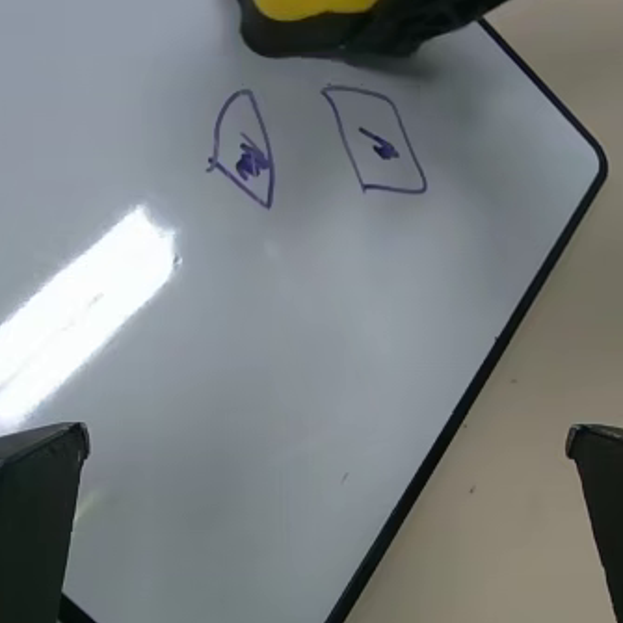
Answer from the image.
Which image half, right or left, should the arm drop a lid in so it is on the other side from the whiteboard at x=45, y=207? right
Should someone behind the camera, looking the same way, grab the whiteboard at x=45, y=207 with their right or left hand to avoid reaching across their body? left
